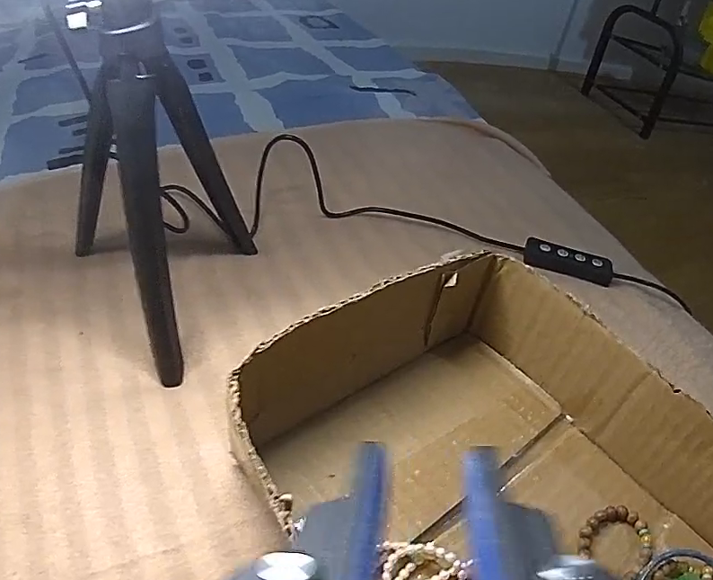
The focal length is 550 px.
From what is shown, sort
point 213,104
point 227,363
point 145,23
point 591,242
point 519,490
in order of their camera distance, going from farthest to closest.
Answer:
point 213,104
point 591,242
point 227,363
point 519,490
point 145,23

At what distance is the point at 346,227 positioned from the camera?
39.7 cm

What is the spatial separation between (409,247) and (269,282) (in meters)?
0.105

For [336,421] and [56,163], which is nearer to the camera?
[336,421]

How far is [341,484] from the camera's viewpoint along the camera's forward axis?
238 millimetres

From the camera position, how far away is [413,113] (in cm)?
58.5

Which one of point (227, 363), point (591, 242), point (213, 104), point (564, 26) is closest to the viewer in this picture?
point (227, 363)

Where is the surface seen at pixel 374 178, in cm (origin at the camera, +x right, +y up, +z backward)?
(1.3, 9.2, -45.1)

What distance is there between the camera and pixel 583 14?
177.8cm

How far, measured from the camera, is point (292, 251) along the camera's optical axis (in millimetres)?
370

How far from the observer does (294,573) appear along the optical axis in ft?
0.245

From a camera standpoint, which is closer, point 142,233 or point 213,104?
point 142,233

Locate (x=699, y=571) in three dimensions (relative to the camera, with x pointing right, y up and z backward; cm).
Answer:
(15.9, -13.3, -20.0)

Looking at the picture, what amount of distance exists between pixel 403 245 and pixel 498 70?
1629 mm

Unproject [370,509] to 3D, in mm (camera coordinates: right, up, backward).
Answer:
(2, -39, -93)

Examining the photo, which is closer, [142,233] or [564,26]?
[142,233]

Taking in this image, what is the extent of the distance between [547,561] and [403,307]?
0.195m

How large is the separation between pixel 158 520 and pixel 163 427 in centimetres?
5.0

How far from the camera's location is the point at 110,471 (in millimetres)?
232

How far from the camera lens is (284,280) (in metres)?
0.347

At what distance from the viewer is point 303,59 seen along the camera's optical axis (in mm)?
692

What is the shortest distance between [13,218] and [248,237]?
0.190m

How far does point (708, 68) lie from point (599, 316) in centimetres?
186.2
